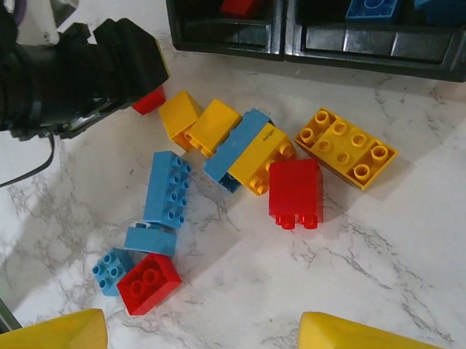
To tow the yellow lego seen at (345, 148) further from the centre of the photo, which side of it should the rope be tied to, right or left?
Right
If the photo were a map with north at the top, would the blue brick seen at (166, 201) be south of the yellow lego seen at (345, 148)?
Yes
Always grabbing the leftmost remaining item in view, which of the yellow lego seen at (345, 148) or the blue brick seen at (166, 201) gets picked second?
The yellow lego
Were the photo printed and hung upside down on a wall, which of the yellow brick seen at (218, 119) or the blue brick seen at (166, 201) would be seen nearer the ceiling?
The blue brick
